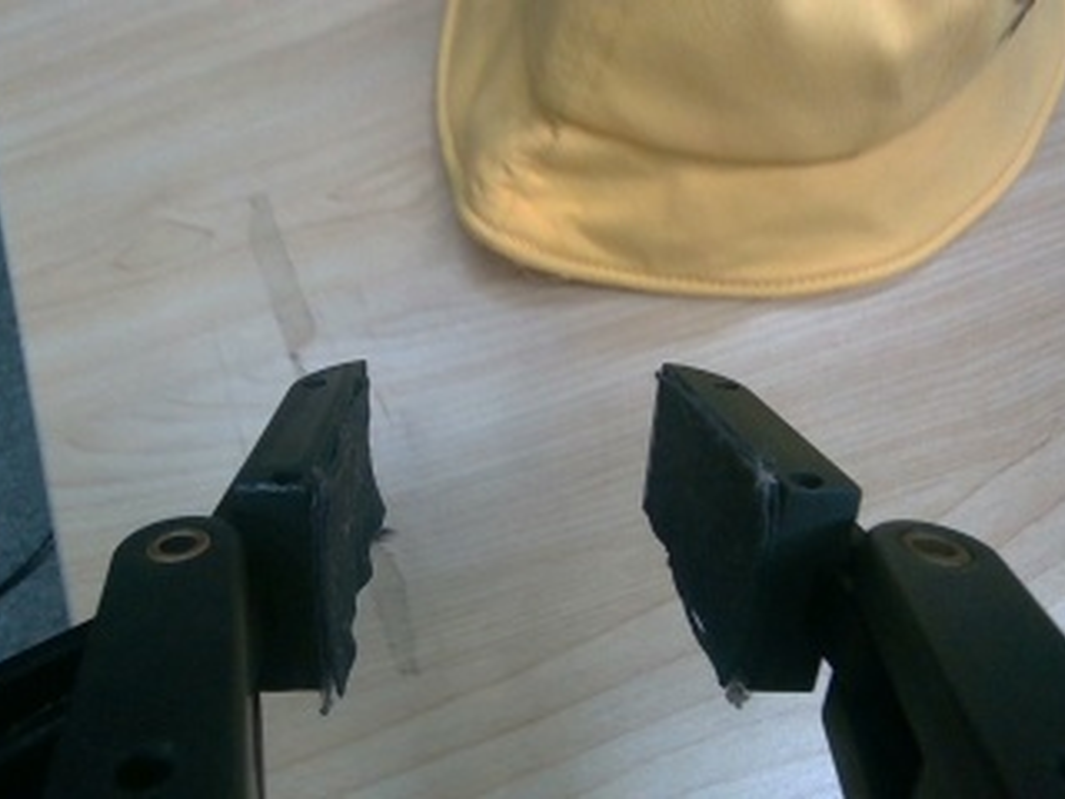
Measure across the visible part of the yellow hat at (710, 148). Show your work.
Real span ≈ 17.5 cm
Edges: (444, 148), (1033, 148)
Span in the image = 1033 − 444 = 589 px
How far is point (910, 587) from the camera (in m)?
0.06
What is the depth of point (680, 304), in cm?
20.8
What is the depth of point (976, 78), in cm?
19.8
